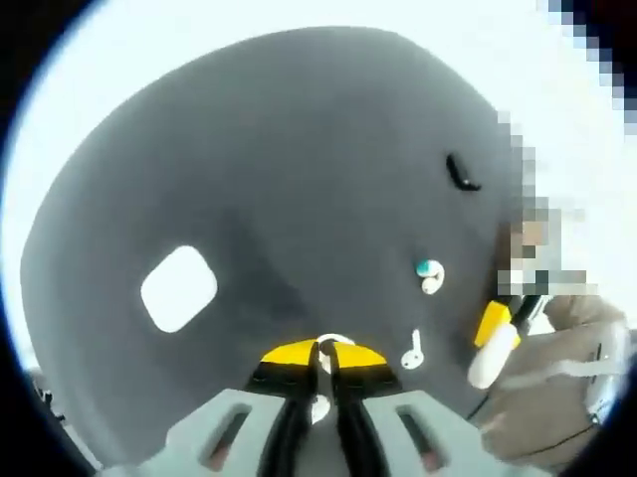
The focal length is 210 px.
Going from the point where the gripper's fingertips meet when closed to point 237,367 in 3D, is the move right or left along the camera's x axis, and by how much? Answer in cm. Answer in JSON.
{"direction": "left", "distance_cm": 5.8}

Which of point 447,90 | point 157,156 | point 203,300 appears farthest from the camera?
point 447,90

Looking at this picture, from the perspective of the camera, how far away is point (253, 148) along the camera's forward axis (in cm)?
16.1

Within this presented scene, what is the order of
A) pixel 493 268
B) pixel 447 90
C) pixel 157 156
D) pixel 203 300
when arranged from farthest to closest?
pixel 447 90
pixel 493 268
pixel 157 156
pixel 203 300

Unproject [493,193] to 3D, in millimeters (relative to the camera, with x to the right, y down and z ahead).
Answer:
(231, -72, 214)

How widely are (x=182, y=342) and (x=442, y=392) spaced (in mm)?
227

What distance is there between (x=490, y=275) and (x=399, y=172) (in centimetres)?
15.3

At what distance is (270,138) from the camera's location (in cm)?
16.7

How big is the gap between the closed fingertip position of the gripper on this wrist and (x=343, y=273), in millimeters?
43

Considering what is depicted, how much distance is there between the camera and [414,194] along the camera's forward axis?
180 millimetres

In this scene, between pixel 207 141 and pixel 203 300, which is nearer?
pixel 203 300

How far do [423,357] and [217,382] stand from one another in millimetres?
164

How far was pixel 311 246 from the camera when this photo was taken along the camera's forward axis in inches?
5.91

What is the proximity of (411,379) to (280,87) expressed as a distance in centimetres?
32.1

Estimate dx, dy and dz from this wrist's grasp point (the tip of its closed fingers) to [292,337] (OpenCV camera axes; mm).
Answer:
(-20, 12, 8)

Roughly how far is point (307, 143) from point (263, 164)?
0.145 ft

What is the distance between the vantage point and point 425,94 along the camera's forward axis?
0.794ft

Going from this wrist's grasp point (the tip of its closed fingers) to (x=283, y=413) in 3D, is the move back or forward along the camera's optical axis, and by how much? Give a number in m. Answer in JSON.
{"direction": "back", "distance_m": 0.078}

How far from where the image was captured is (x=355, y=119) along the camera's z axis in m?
0.191

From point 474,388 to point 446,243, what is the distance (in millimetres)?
169

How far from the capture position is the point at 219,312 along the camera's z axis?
0.127 metres

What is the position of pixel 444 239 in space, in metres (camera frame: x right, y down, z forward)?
(0.112, -0.005, 0.175)

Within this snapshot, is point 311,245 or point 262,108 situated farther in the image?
point 262,108

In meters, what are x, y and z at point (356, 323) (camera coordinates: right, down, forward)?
(0.023, 0.056, 0.143)

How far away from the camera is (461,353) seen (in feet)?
0.500

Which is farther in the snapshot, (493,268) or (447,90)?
(447,90)

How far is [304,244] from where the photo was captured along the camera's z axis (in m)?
0.149
